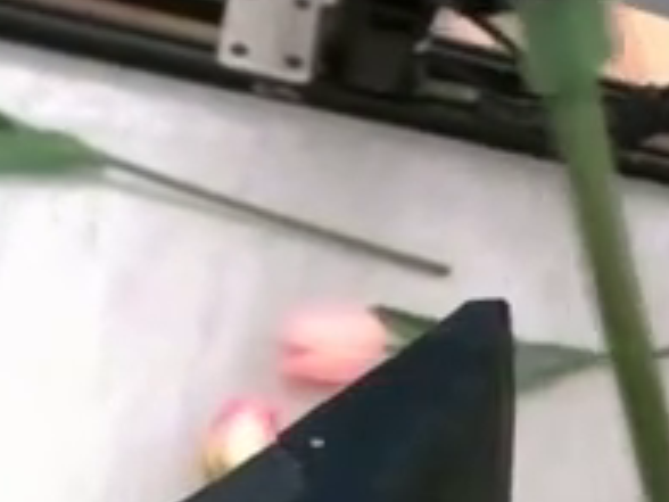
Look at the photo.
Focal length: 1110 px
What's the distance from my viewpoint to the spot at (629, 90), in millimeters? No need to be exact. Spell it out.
Six hundred forty-nine millimetres.
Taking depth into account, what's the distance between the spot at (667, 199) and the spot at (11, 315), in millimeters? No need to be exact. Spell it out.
Three hundred seventy-one millimetres.
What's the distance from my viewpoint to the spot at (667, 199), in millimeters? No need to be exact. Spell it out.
Six hundred sixty-two millimetres.
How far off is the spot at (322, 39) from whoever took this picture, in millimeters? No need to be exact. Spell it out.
Six hundred forty millimetres.
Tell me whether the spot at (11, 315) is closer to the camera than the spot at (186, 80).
Yes.
